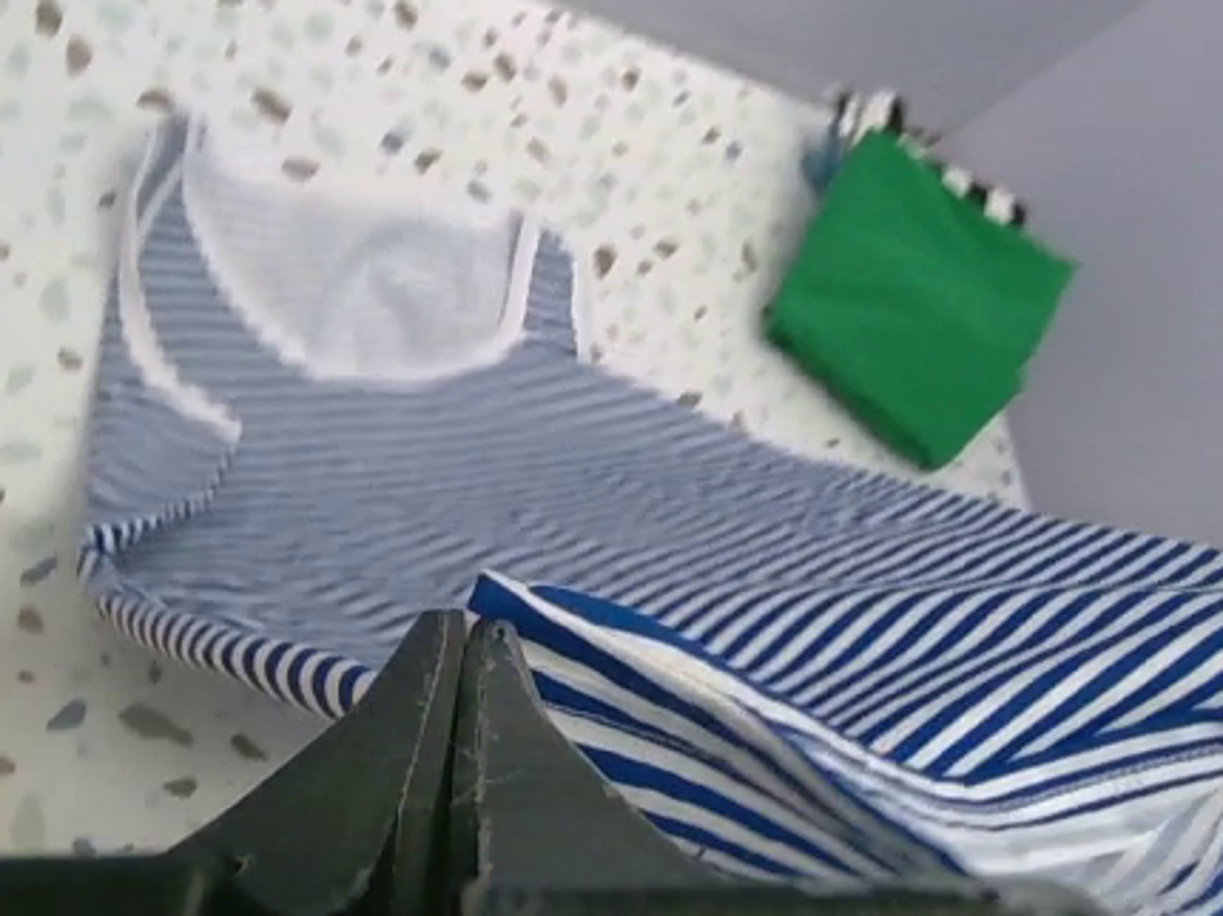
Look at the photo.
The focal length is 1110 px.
Question: the green cloth at <917, 302> broader than 9.2 cm
Write 1 for yes and 0 for no.
Answer: 1

